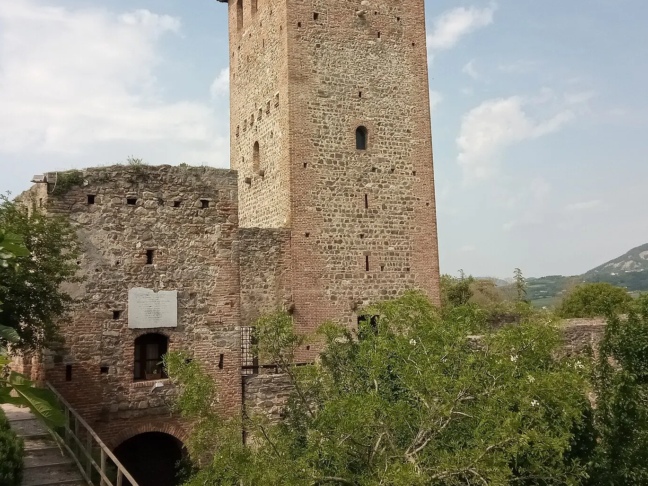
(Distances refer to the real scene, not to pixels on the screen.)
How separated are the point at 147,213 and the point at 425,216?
934cm

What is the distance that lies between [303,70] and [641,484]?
13.3 meters

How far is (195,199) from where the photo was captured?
40.0 feet

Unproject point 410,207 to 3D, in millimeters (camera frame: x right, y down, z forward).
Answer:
(2612, -1094, 18369)

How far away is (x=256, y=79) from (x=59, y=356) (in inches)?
466

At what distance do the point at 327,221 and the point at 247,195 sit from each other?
3864 mm

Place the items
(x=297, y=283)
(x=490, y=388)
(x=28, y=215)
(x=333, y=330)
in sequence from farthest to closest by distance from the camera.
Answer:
1. (x=297, y=283)
2. (x=28, y=215)
3. (x=333, y=330)
4. (x=490, y=388)

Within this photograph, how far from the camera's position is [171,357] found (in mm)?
8338

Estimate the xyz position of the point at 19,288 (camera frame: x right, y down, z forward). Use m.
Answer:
(-4.74, 0.70, 9.45)

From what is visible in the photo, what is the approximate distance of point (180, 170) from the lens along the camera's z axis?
39.7ft

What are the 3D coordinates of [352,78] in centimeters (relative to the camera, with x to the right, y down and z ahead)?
(86, -492, 1816)

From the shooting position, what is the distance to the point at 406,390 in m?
8.55

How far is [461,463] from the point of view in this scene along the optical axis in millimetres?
6315

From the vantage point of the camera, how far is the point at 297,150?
17.2 m

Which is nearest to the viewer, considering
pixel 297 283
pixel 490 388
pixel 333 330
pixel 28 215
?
pixel 490 388

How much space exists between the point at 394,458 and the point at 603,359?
4.88 metres

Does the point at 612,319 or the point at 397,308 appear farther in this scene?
the point at 612,319

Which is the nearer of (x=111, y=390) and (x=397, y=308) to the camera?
(x=397, y=308)

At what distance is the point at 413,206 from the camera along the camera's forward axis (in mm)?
18400

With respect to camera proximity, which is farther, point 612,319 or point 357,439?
point 612,319

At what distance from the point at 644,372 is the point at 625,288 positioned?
3355cm

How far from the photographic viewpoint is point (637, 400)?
9.41 metres

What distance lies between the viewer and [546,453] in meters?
7.76
